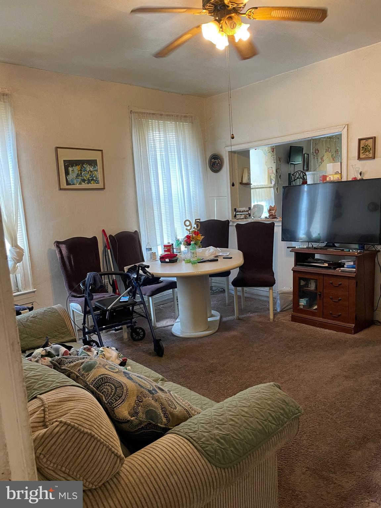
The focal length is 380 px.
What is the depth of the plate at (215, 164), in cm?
543.7
